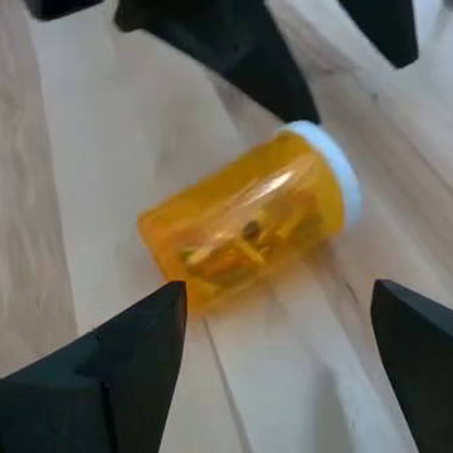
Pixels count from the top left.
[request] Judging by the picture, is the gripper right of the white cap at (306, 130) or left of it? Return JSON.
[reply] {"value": "left"}
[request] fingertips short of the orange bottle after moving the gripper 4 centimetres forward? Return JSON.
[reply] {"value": false}
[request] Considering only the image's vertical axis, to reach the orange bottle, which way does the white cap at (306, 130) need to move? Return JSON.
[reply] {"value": "down"}
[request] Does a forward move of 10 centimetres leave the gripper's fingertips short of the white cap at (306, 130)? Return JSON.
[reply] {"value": false}
